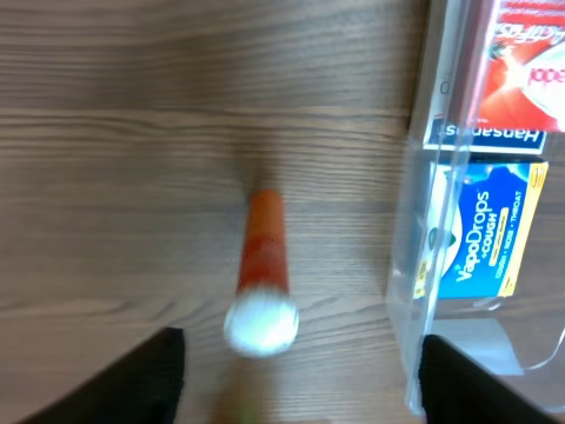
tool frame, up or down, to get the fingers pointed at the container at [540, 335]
down
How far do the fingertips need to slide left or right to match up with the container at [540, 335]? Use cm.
right by 23.7 centimeters
